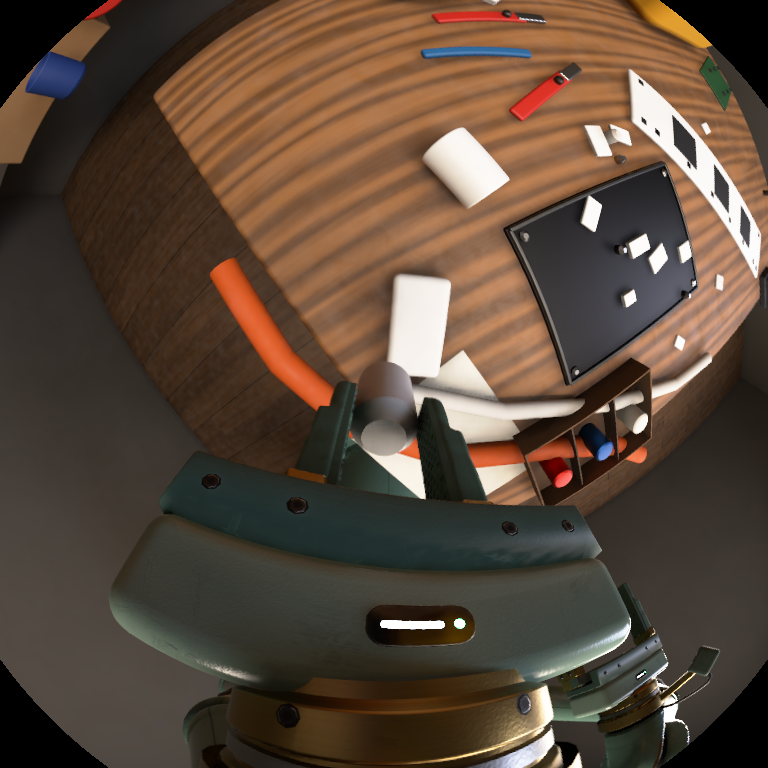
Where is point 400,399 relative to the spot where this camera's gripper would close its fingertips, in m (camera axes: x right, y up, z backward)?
(0.006, 0.004, 0.012)

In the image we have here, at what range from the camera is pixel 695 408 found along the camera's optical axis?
126.4 centimetres

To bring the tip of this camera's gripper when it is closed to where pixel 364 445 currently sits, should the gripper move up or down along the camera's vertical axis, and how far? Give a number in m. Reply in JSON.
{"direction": "down", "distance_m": 0.019}

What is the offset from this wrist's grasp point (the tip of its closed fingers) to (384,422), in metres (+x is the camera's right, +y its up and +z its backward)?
(-0.001, -0.006, 0.019)

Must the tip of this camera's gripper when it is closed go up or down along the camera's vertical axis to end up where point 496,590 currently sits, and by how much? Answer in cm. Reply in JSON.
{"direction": "down", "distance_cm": 2.9}

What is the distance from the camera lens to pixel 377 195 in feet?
0.995

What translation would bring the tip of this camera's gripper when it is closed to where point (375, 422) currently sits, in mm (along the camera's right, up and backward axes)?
(-6, -6, 19)

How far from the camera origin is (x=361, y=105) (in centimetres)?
24.5

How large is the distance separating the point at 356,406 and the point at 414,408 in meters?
0.030

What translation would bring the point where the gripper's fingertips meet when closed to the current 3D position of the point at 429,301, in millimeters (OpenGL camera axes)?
(52, 110, -174)

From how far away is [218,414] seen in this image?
50.34 inches

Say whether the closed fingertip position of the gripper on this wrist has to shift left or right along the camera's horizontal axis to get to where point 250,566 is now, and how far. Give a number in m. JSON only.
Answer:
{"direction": "left", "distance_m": 0.025}

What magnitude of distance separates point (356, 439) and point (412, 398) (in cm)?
3.8

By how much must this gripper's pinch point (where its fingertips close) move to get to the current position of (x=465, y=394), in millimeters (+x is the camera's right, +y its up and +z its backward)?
(120, -4, -262)

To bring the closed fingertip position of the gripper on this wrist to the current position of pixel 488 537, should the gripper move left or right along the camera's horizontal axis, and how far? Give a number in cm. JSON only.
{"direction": "right", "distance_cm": 2.2}

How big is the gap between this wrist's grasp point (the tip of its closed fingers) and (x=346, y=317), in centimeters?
24.6

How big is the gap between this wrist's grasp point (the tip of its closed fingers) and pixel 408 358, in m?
0.211

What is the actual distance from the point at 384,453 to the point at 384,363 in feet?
0.206

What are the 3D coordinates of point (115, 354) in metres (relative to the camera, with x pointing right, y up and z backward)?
(-1.408, 0.155, -1.016)

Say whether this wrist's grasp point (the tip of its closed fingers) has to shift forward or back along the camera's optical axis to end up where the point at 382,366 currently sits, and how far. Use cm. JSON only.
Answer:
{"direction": "forward", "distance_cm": 2.4}
